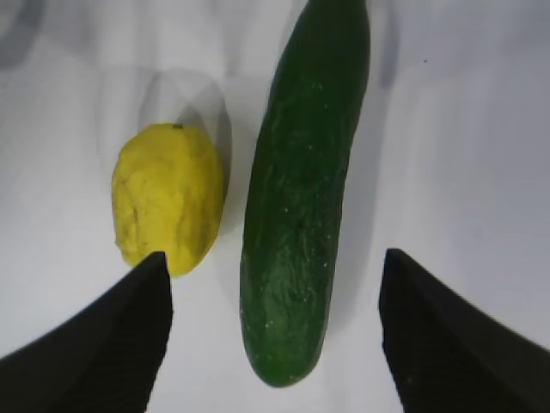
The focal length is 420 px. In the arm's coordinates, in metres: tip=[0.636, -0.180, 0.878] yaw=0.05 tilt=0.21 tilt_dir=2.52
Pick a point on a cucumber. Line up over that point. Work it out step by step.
Cucumber: at (301, 216)
Going straight down, the gripper lands at: (289, 224)
Offset right in the image ≈ 0.004 m
Offset up in the image ≈ 0.004 m
Image right, in the arm's axes = (cos(yaw), sin(yaw)) = (cos(0.05), sin(0.05)) = (0.999, 0.050)
Image up, in the arm's axes = (-sin(yaw), cos(yaw)) = (-0.050, 0.999)
Move = offset right × image right + offset up × image up = 0.004 × (0.999, 0.050) + 0.004 × (-0.050, 0.999) = (0.004, 0.004) m
Goal = tip + move = (0.636, -0.180) + (0.004, 0.004) = (0.640, -0.176) m
Length of the move = √(0.004² + 0.004²) = 0.006 m
Lined up before moving (within 0.02 m)? 0.006 < 0.02, so yes
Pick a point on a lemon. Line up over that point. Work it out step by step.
Lemon: at (168, 198)
Going straight down, the gripper lands at: (289, 224)
Offset right in the image ≈ -0.048 m
Offset up in the image ≈ 0.009 m
Image right, in the arm's axes = (cos(yaw), sin(yaw)) = (cos(0.05), sin(0.05)) = (0.999, 0.050)
Image up, in the arm's axes = (-sin(yaw), cos(yaw)) = (-0.050, 0.999)
Move = offset right × image right + offset up × image up = -0.048 × (0.999, 0.050) + 0.009 × (-0.050, 0.999) = (-0.048, 0.007) m
Goal = tip + move = (0.636, -0.180) + (-0.048, 0.007) = (0.588, -0.173) m
Length of the move = √((-0.048)² + 0.007²) = 0.049 m
Lined up before moving (within 0.02 m)? 0.049 ≥ 0.02, so no
